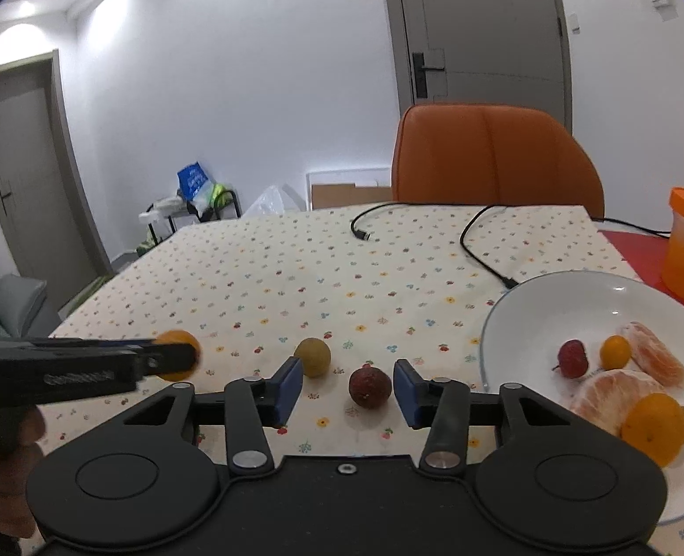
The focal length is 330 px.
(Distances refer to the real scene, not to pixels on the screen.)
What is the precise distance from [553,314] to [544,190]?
1.563ft

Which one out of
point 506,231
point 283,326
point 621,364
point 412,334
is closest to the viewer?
point 621,364

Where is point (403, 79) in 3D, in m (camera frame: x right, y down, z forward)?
(0.283, -0.926, 1.318)

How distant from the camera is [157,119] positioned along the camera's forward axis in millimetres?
1668

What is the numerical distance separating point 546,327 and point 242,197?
1.871m

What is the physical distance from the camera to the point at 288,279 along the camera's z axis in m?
0.332

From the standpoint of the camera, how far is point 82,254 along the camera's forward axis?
80.15 inches

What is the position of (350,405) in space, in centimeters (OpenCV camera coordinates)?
(0.5, 7.7, 19.0)

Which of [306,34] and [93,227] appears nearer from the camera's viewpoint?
[306,34]

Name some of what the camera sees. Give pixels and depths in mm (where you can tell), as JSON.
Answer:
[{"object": "orange chair", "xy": [492, 154], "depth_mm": 563}, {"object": "orange-lidded container", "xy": [682, 251]}, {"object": "small red fruit", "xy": [572, 359], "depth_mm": 160}, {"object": "yellow-green fruit", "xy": [312, 357], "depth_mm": 208}, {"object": "dark red round fruit", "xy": [370, 386], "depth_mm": 180}, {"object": "white bowl", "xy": [536, 304], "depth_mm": 202}]

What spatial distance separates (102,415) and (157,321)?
4.90 inches

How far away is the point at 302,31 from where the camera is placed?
1.284 m

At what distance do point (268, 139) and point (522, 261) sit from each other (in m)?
1.617

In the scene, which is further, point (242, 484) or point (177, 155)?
point (177, 155)

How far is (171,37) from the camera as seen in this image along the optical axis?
1362mm

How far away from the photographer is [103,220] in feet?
7.094

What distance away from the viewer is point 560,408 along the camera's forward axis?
0.221 ft

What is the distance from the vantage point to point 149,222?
1.792 metres
